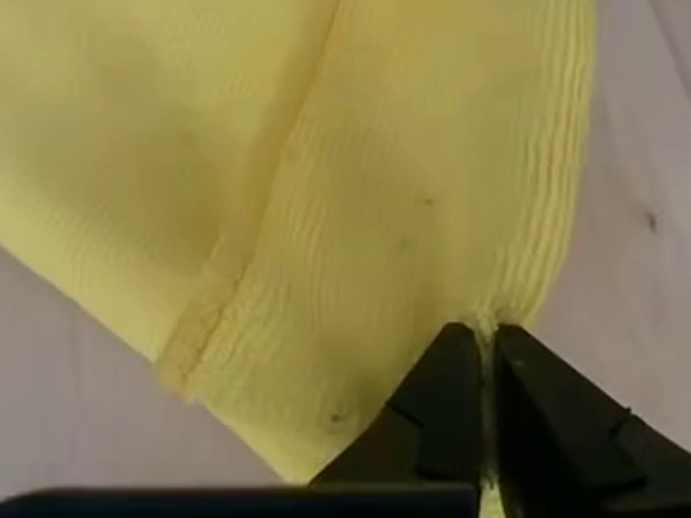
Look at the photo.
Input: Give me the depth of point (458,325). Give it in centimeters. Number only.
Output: 10.4
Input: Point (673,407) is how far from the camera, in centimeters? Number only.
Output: 17.3
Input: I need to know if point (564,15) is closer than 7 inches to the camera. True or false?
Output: True.
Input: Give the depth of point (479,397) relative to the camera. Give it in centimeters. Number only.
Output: 7.8
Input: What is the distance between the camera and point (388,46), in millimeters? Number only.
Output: 159
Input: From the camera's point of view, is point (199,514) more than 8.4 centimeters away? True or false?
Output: False.
